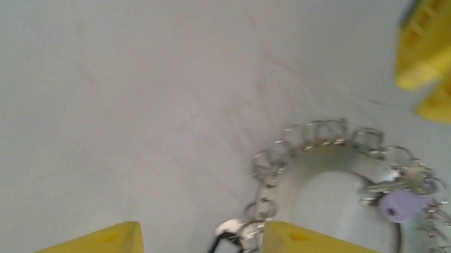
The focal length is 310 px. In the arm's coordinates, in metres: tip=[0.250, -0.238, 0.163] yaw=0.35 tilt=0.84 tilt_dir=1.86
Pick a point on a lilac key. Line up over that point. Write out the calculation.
Lilac key: pixel (399, 205)
Going straight down, the gripper lands at: (191, 243)
Offset right in the picture ≈ 0.166 m
Offset up in the picture ≈ 0.027 m
Picture right, in the arm's axes = (cos(yaw), sin(yaw)) = (cos(0.35), sin(0.35)) = (0.939, 0.343)
Picture up, in the arm's axes = (-sin(yaw), cos(yaw)) = (-0.343, 0.939)
Move = offset right · picture right + offset up · picture up = 0.166 · (0.939, 0.343) + 0.027 · (-0.343, 0.939) = (0.147, 0.082) m
Goal = tip + move = (0.250, -0.238) + (0.147, 0.082) = (0.397, -0.156) m
Distance to move = √(0.147² + 0.082²) = 0.168 m
Lined up before the move (within 0.02 m)? 0.168 ≥ 0.02, so no
